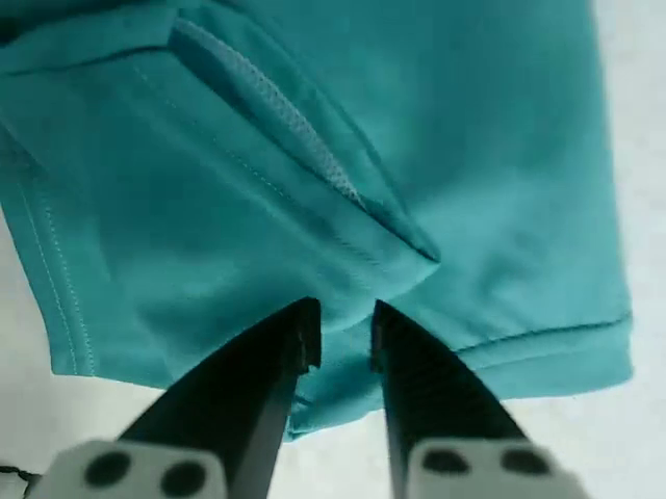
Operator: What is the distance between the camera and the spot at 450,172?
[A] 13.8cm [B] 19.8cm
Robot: A
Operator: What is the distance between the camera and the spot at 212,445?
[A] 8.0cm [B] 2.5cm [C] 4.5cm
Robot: A
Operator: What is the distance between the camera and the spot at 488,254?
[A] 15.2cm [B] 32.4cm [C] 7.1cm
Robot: A
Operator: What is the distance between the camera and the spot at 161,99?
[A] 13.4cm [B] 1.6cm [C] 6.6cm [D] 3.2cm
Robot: A
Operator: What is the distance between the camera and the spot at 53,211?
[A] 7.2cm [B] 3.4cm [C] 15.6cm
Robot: C
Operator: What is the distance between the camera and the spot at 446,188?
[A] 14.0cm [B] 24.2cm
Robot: A
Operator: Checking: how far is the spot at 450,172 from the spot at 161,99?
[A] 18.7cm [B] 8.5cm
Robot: B
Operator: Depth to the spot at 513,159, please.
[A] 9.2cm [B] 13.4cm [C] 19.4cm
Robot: B
